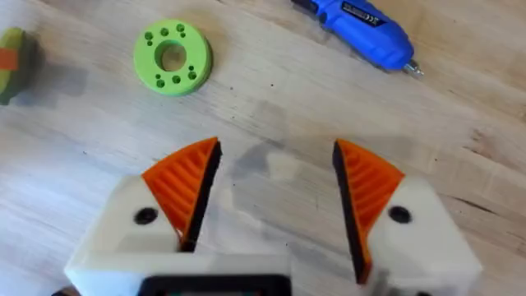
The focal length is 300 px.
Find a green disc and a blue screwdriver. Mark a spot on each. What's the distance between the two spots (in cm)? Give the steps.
Green disc: pixel (170, 34), depth ≈ 35.1 cm
Blue screwdriver: pixel (376, 37), depth ≈ 32.3 cm
Gap across the image ≈ 23.1 cm
Depth gap = 35.1 - 32.3 = 2.8 cm
Straight-line distance = √(gap across the image² + depth gap²) = √(23.1² + 2.8²) = 23.3 cm
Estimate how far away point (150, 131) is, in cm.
37.0
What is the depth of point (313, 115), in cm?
36.5
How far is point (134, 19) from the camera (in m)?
0.37
